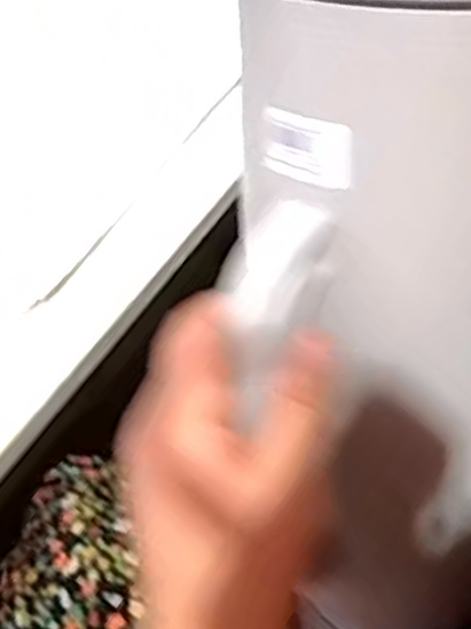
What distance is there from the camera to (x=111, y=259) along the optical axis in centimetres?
55.0

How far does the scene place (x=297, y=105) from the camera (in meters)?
0.292

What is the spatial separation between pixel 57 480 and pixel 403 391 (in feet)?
0.973

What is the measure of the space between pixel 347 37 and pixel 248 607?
0.183 metres

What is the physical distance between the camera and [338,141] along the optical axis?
290 mm

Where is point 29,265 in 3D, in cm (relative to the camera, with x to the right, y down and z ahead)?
(-12.7, -3.4, 54.5)

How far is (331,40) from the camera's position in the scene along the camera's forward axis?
270mm

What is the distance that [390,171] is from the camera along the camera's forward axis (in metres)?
0.300

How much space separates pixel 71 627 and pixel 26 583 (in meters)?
0.047

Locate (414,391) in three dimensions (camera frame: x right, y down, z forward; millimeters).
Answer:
(72, 29, 338)

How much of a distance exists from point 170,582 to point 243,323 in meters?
0.083

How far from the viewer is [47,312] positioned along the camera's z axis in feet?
1.788

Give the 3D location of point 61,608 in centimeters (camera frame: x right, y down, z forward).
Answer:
(-8.8, 14.9, 49.8)

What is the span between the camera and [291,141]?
30.3 cm

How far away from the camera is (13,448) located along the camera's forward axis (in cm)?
54.0

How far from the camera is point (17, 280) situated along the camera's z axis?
21.46 inches
